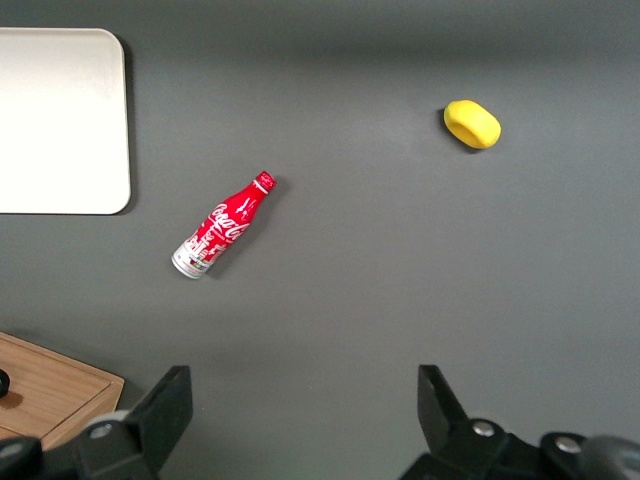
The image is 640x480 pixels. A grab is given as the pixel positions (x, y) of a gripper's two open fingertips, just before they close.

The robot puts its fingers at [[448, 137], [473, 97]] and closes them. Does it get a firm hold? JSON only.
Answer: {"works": true}

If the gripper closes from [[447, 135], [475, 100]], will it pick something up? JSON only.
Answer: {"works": true}

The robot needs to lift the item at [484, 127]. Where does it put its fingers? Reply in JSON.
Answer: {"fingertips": [[452, 145], [489, 105]]}

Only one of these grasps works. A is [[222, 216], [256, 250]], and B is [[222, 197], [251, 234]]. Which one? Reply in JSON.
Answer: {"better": "B", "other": "finger_hits_object"}

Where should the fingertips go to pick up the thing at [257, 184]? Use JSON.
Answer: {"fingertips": [[210, 207], [245, 240]]}

